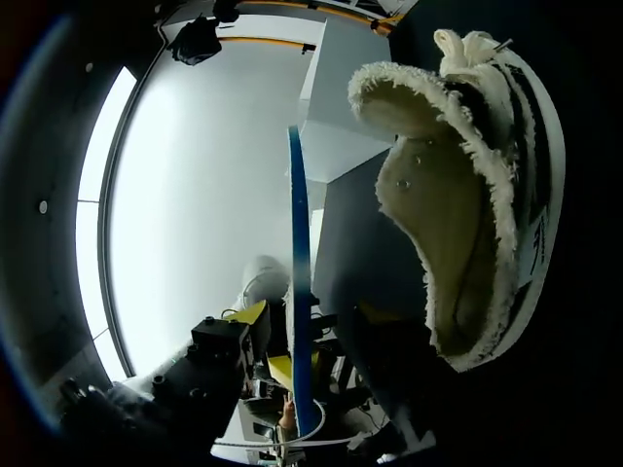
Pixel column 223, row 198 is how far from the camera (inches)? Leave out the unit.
54.6
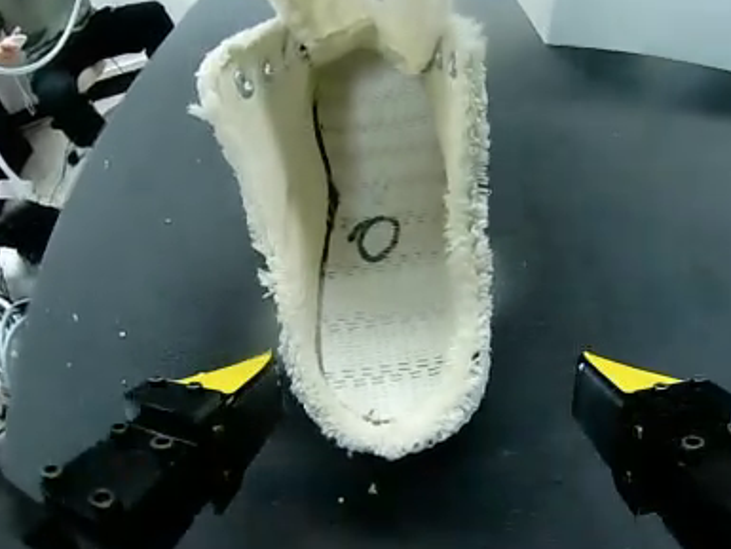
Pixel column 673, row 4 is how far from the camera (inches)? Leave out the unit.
7.8
